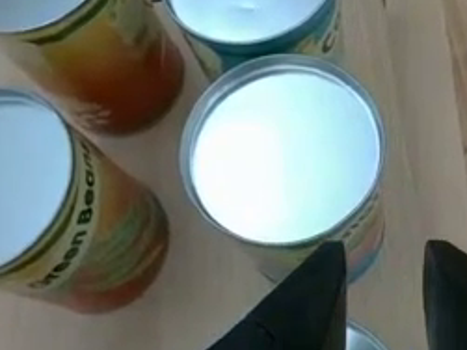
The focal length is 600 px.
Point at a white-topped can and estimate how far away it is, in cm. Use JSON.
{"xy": [285, 134], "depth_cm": 20.4}
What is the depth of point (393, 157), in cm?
34.4
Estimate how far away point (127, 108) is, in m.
0.294
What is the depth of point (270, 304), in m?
0.079
